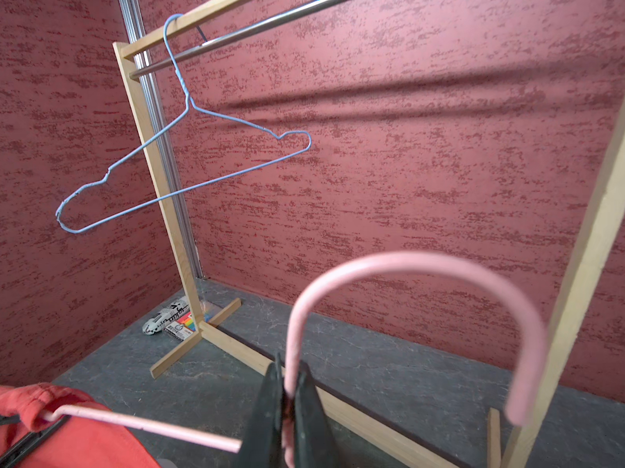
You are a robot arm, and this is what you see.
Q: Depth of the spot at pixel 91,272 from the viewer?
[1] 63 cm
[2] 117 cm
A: 1
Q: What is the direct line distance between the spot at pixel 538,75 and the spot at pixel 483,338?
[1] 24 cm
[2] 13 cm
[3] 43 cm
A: 3
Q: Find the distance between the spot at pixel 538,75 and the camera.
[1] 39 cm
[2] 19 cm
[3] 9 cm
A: 1
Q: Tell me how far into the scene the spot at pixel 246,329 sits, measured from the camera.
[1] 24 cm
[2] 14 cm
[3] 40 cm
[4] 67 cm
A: 4
